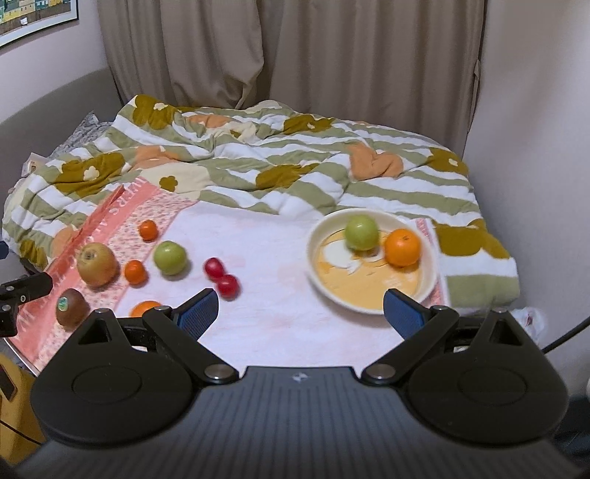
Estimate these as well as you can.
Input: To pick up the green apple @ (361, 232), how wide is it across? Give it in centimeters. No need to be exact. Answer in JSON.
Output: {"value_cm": 5}
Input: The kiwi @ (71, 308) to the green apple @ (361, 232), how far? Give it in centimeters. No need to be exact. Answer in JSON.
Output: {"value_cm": 45}
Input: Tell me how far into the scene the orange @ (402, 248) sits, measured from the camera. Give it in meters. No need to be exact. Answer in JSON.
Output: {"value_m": 0.37}
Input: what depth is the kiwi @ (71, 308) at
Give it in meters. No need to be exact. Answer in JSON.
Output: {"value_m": 0.28}
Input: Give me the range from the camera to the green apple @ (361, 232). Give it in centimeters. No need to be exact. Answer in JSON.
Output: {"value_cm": 40}
